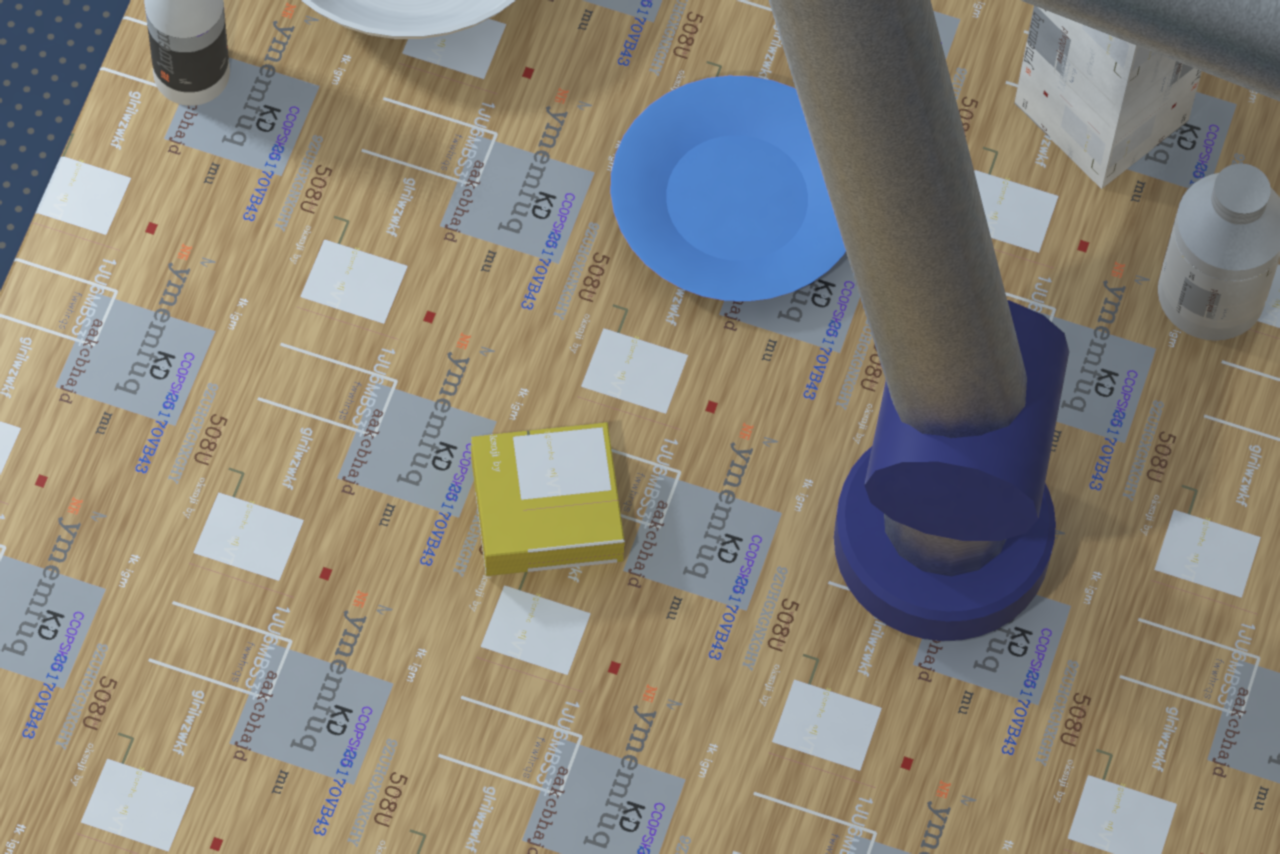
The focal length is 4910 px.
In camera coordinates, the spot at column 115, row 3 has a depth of 12.0 feet.
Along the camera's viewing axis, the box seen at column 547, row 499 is 8.6 feet out.
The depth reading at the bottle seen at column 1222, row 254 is 8.6 feet.
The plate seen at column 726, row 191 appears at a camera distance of 9.0 feet.
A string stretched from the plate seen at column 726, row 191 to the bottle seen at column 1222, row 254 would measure 0.9 feet.
